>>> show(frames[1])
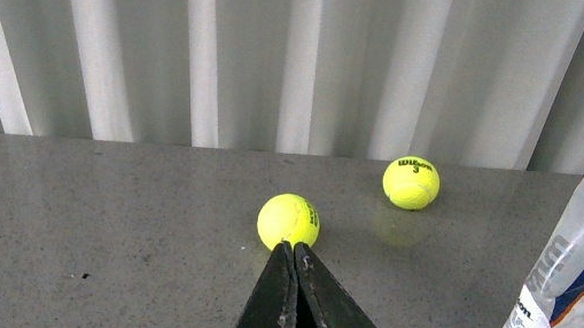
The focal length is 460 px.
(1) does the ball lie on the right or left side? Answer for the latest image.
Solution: right
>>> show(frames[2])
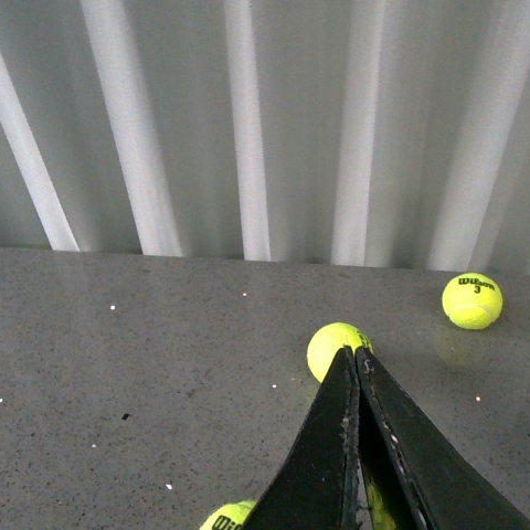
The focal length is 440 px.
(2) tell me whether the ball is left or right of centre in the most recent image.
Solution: right
